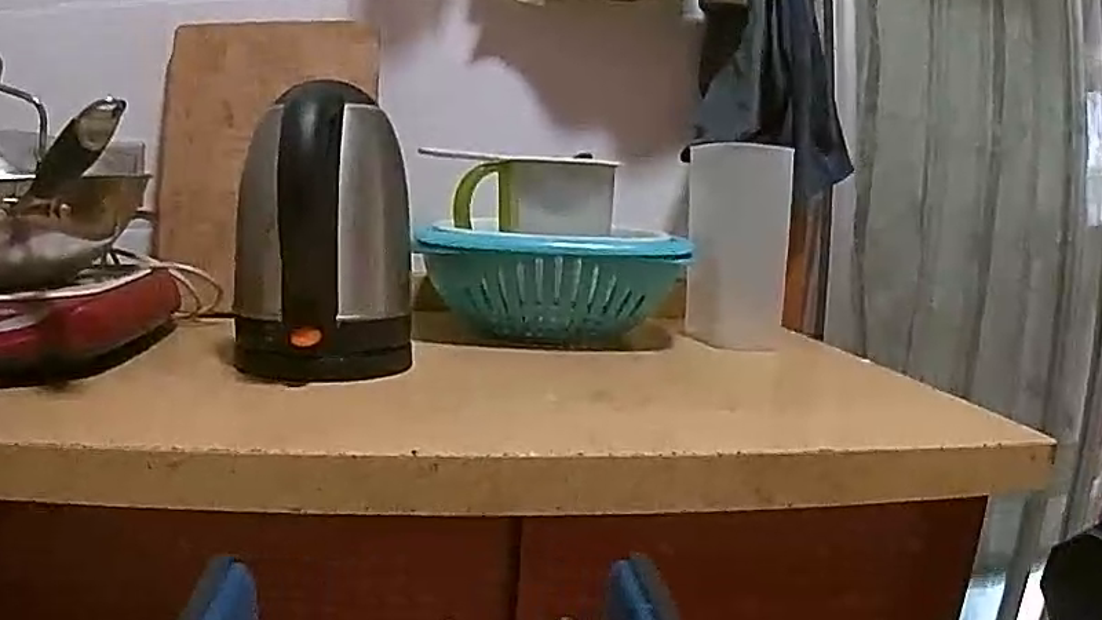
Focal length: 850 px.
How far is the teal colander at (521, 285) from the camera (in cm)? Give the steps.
Real span ≈ 22.5 cm
Edge pixels: (433, 281), (667, 292)
Span in the image = √((667 - 433)² + (292 - 281)²) = 234 px
Depth = focal length · real span / span in the image = 850 · 22.5 / 234 = 81.7 cm
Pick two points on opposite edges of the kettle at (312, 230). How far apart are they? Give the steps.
Real span ≈ 13.8 cm
Edge pixels: (237, 230), (409, 230)
Span in the image = 409 - 237 = 172 px
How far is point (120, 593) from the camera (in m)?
0.505
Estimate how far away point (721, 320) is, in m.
0.846
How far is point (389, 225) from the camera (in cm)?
66.7
